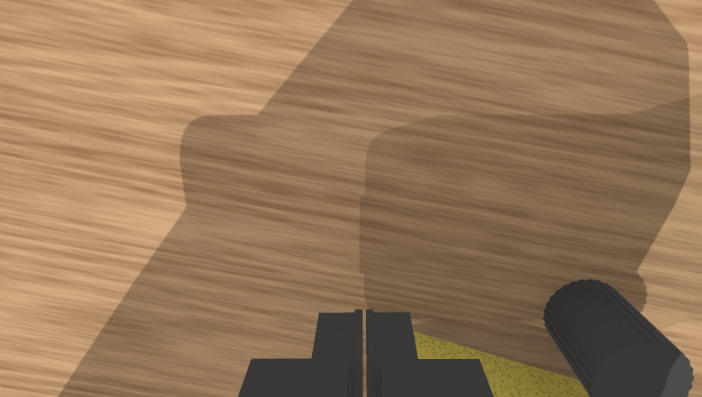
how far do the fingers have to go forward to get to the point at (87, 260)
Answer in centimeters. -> 2.9 centimeters
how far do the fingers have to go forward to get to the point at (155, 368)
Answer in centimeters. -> 2.8 centimeters
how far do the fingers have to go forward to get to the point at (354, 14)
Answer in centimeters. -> 2.9 centimeters
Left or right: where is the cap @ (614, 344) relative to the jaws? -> right
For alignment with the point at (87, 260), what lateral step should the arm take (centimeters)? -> left: 8.5 centimeters
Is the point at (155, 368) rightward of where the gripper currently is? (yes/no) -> no
